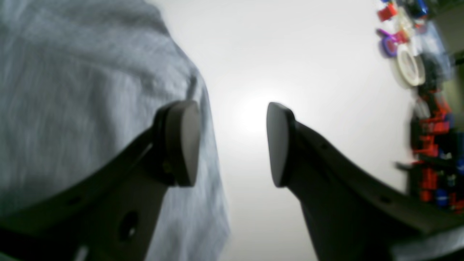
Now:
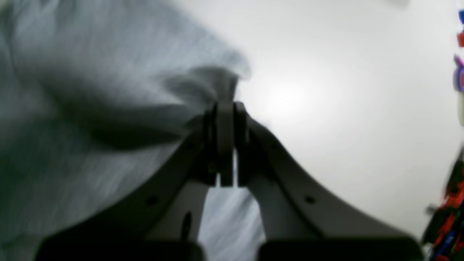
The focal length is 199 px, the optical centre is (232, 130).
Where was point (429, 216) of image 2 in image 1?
[402, 170]
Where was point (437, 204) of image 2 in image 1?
[406, 160]
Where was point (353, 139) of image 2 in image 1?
[302, 89]
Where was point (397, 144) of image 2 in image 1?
[347, 98]
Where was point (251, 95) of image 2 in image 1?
[192, 39]
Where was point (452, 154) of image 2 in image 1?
[404, 113]
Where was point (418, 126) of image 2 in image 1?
[362, 84]
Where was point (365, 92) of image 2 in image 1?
[303, 50]
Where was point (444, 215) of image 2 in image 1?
[415, 164]
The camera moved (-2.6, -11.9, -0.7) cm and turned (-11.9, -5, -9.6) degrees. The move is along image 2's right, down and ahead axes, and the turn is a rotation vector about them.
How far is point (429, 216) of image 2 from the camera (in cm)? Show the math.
In image 1: (402, 170)
Lens distortion: small
With the camera's turn undone = (402, 170) rotated by (11.9, 5, 9.6) degrees = (421, 160)
Parallax in y = 160 - 216 = -56 px
Pixels from centre = 160 - 130 = 30 px
Depth = (focal length * move down - pixels from centre * move ahead) / parallax = (199 * (-11.9) - 30 * (-0.7)) / (-56) = (-2368.1 - (-21)) / (-56) = -2347.1 / (-56) = 41.9 cm
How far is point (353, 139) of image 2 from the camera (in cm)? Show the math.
In image 1: (302, 89)
Lens distortion: small
With the camera's turn undone = (302, 89) rotated by (11.9, 5, 9.6) degrees = (338, 56)
Parallax in y = 56 - 139 = -83 px
Pixels from centre = 56 - 130 = -74 px
Depth = (focal length * move down - pixels from centre * move ahead) / parallax = (199 * (-11.9) - (-74) * (-0.7)) / (-83) = (-2368.1 - 51.8) / (-83) = -2419.9 / (-83) = 29.2 cm
